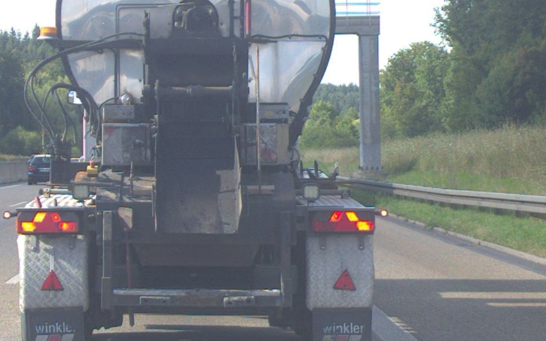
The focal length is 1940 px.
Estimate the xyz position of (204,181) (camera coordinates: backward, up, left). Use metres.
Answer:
(-13.41, -0.08, 0.47)

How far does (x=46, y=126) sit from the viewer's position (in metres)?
13.1

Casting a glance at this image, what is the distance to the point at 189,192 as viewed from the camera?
43.1 feet

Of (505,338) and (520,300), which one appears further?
(520,300)

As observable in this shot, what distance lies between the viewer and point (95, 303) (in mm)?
12991

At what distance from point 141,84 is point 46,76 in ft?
2.65

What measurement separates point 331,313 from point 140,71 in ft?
7.19

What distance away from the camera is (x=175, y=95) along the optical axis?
43.9ft

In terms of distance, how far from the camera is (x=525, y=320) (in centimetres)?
1847

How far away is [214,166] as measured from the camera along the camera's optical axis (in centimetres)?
1343

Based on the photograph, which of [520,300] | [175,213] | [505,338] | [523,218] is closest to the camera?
[175,213]

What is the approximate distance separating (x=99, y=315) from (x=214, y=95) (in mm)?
1721

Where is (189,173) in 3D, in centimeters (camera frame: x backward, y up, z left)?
(-1335, -2, 58)

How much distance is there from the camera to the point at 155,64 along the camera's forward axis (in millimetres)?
13635

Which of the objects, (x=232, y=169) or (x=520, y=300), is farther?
(x=520, y=300)

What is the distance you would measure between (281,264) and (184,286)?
1.55 meters

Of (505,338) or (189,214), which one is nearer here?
(189,214)

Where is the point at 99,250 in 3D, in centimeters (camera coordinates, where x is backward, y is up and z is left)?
(-1309, -54, 118)

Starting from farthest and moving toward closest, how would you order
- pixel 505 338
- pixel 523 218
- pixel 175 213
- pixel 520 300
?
pixel 523 218 → pixel 520 300 → pixel 505 338 → pixel 175 213

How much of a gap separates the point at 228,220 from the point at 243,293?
749 mm

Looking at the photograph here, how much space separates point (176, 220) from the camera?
42.3 feet

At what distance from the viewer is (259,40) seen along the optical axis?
13.7 meters

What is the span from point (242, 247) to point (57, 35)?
197 centimetres
